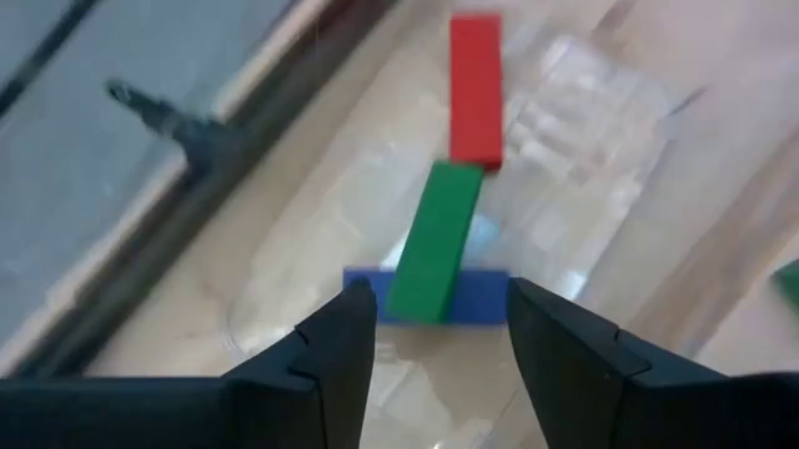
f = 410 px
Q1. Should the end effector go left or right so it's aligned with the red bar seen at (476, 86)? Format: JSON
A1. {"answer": "right"}

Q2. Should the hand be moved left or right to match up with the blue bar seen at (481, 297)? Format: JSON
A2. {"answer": "right"}

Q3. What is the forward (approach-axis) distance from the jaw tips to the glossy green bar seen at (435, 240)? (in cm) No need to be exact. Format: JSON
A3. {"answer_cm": 6}

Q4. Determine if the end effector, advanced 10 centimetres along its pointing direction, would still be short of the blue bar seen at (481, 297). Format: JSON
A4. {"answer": false}

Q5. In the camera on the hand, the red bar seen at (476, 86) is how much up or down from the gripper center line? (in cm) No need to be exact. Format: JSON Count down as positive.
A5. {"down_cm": -5}

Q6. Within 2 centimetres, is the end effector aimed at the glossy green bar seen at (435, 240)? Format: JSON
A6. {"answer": true}

